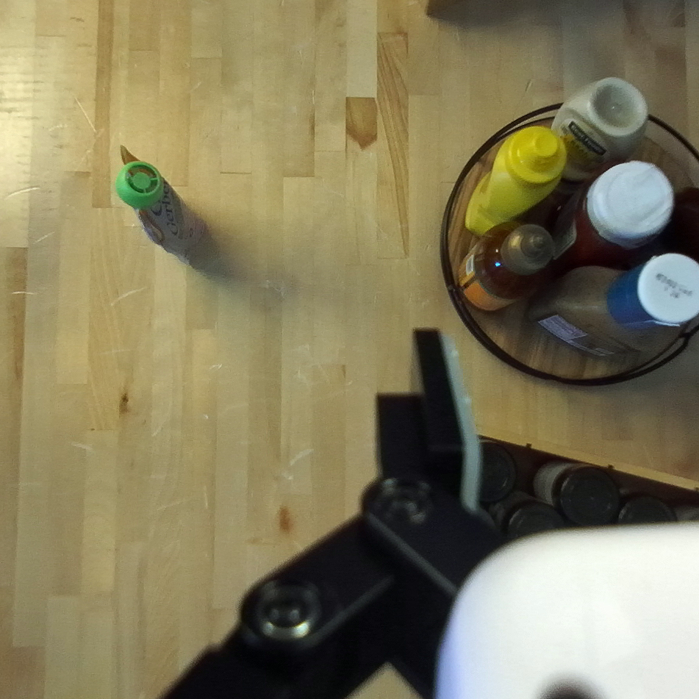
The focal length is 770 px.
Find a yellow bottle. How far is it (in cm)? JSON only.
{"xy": [529, 161], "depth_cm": 52.2}
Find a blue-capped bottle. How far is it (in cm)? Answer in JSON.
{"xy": [613, 312], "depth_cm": 51.0}
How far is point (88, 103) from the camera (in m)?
0.70
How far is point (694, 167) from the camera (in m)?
0.69
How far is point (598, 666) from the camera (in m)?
0.08
